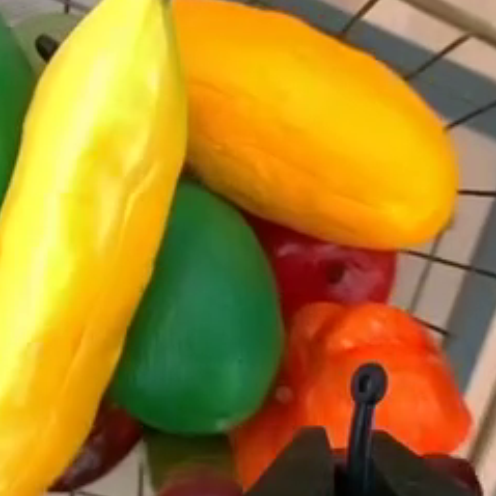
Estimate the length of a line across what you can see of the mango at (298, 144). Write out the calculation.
Real span ≈ 5.5 cm
Edge pixels: (270, 221), (338, 40)
Apparent span = √((338 - 270)² + (221 - 40)²) = 193 px
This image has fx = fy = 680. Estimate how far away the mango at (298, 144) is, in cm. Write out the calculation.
Depth = focal length × real span / apparent span = 680 × 5.5 / 193 = 19.4 cm
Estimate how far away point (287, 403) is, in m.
0.204
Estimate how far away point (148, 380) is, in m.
0.184
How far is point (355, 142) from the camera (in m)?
0.188
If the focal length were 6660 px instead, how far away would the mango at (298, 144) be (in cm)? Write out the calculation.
Depth = focal length × real span / apparent span = 6660 × 5.5 / 193 = 189.8 cm
